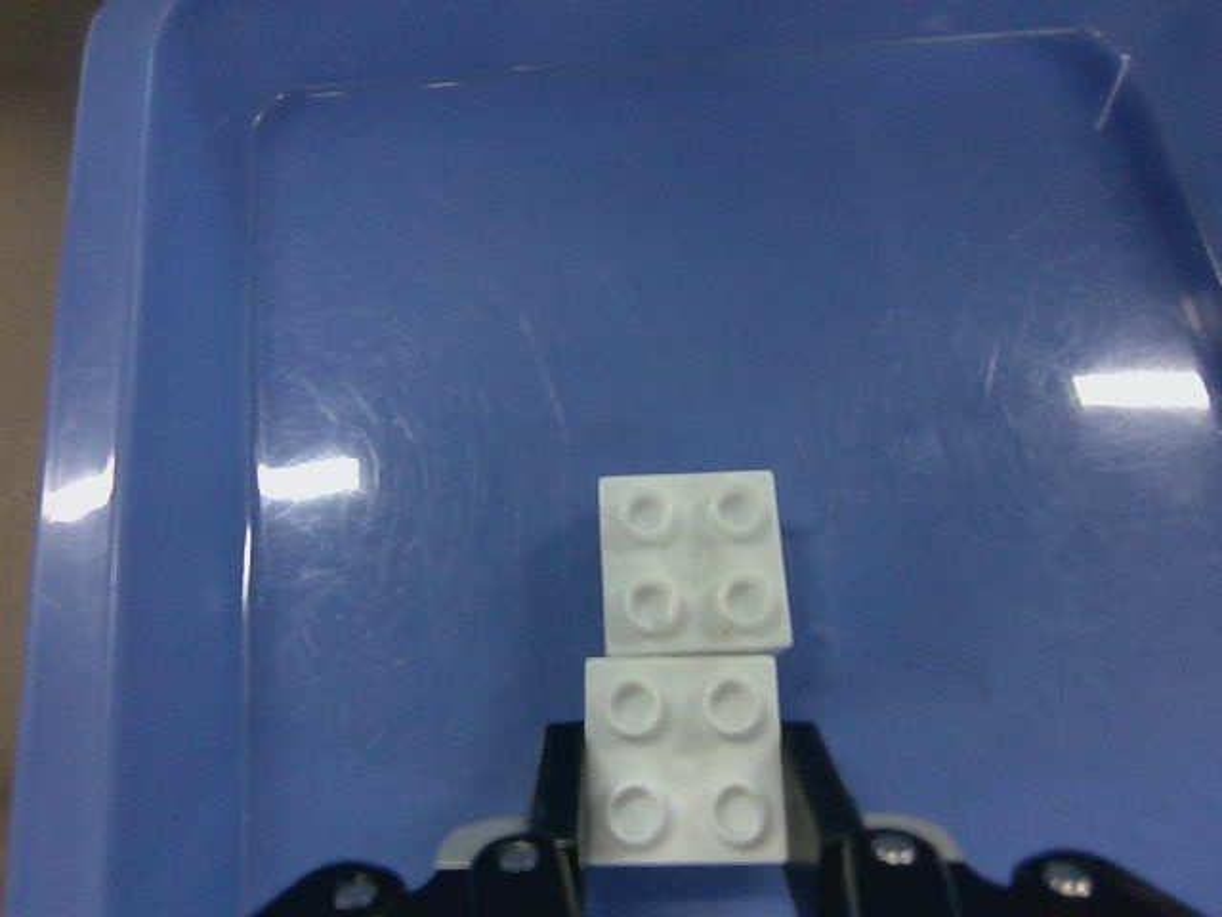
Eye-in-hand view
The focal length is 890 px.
If the robot picked up the blue tray at pixel [417, 268], which horizontal direction would it need to carry it to reach the block at pixel [694, 564]? -> right
In this gripper camera view, is the block at pixel [694, 564] too wide to fit between fingers that open to 10 mm? (Y/N) -> Y
Which vertical direction in the frame gets the blue tray at pixel [417, 268] over to the block at pixel [694, 564]? -> down
